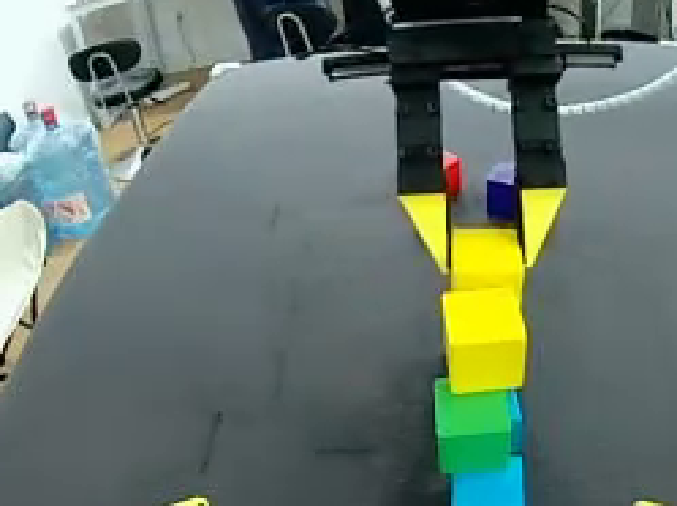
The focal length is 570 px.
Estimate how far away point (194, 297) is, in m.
0.390
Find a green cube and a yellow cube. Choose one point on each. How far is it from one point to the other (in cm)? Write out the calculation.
Green cube: pixel (474, 423), depth ≈ 22.5 cm
Yellow cube: pixel (485, 322), depth ≈ 22.7 cm
Gap across the image ≈ 4.1 cm
Depth gap = 22.7 - 22.5 = 0.2 cm
Distance = sqrt(gap across the image^2 + depth gap^2) = sqrt(4.1^2 + 0.2^2) = 4.1 cm
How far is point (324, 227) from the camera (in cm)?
44.0
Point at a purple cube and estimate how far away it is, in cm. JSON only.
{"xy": [496, 191], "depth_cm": 41.7}
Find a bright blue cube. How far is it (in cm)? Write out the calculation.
Location: (485, 499)
Opposite edges: (452, 499), (523, 499)
Span in the image = 523 - 452 = 71 px
Real span ≈ 3.0 cm
Distance = focal length * real span / span in the image = 570 * 3.0 / 71 = 24.1 cm
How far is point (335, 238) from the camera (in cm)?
42.9
